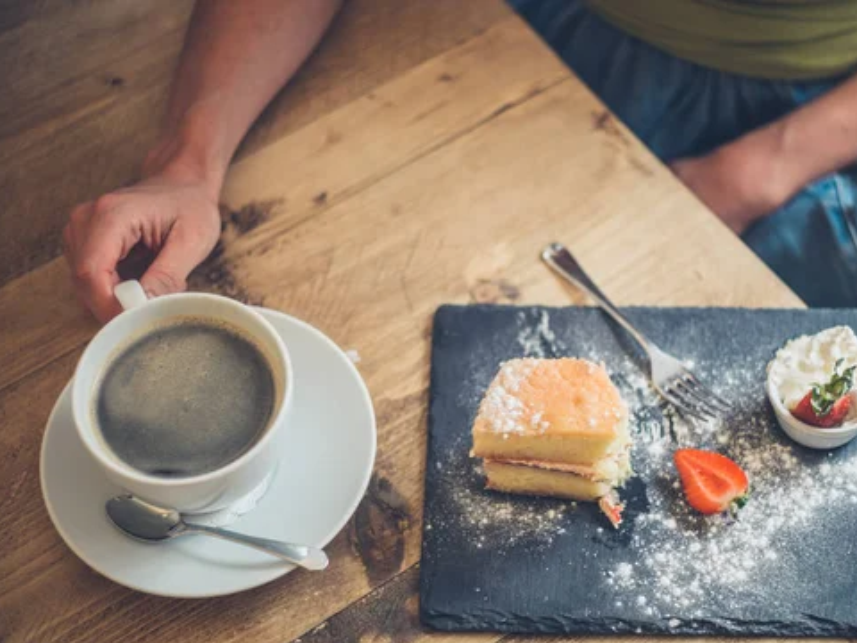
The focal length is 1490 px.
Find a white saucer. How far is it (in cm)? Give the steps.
Location: (279, 513)
Opposite edges: (72, 549), (372, 424)
Span in the image = √((372 − 72)² + (549 − 424)²) = 325 px
Physical span ≈ 15.8 cm
Distance from the camera = focal length × physical span ÷ span in the image = 1490 × 15.8 ÷ 325 = 72.4 cm
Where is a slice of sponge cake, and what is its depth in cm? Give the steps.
Location: (554, 431)
Opposite edges: (479, 406), (629, 458)
Span in the image = √((629 − 479)² + (458 − 406)²) = 159 px
Physical span ≈ 7.8 cm
Distance from the camera = focal length × physical span ÷ span in the image = 1490 × 7.8 ÷ 159 = 73.1 cm
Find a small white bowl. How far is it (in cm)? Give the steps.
Location: (813, 431)
Opposite edges: (777, 418), (854, 436)
Span in the image = √((854 − 777)² + (436 − 418)²) = 79 px
Physical span ≈ 3.9 cm
Distance from the camera = focal length × physical span ÷ span in the image = 1490 × 3.9 ÷ 79 = 73.6 cm
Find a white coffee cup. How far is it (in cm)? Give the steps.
Location: (190, 484)
Opposite edges: (127, 283), (229, 506)
Span in the image = √((229 − 127)² + (506 − 283)²) = 245 px
Physical span ≈ 11.5 cm
Distance from the camera = focal length × physical span ÷ span in the image = 1490 × 11.5 ÷ 245 = 69.9 cm
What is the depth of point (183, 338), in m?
0.719
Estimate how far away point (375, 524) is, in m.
0.739
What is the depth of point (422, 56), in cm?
87.1
